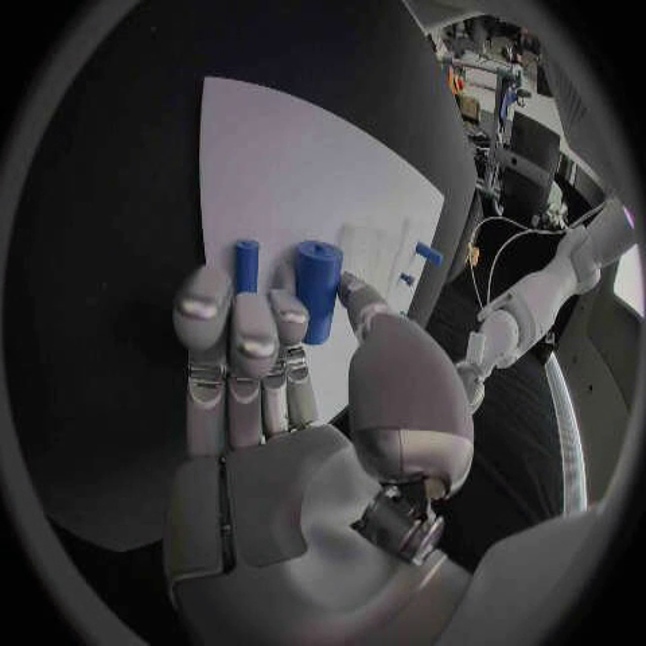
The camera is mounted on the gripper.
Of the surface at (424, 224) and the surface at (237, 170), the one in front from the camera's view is the surface at (237, 170).
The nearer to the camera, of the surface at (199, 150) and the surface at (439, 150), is the surface at (199, 150).
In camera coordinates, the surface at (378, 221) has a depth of 170 mm.
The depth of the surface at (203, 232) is 84 mm.
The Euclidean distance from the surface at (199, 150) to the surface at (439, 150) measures 307 mm.
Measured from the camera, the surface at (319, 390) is 260 mm away.
